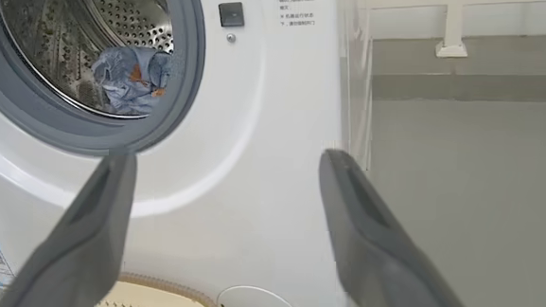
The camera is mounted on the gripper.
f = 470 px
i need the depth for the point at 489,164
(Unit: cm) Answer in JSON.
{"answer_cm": 97.6}
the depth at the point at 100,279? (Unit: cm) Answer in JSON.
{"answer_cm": 8.3}
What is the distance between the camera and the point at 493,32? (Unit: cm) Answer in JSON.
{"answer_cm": 132.7}
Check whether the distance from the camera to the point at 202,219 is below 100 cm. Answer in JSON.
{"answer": true}
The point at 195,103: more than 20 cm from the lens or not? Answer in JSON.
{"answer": true}
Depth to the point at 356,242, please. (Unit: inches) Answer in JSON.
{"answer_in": 3.5}
